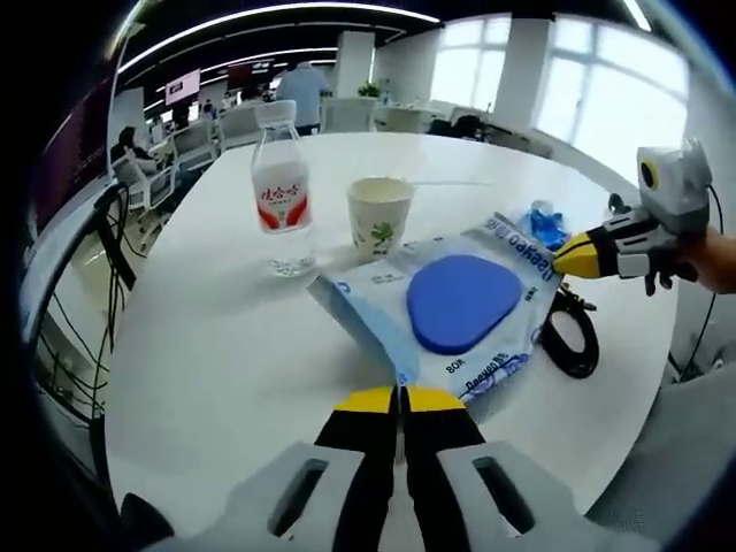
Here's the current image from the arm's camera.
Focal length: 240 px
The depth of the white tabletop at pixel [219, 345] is 179 millimetres.
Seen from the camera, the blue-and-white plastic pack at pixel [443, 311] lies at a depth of 166 millimetres.
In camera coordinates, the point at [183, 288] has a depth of 218 millimetres.
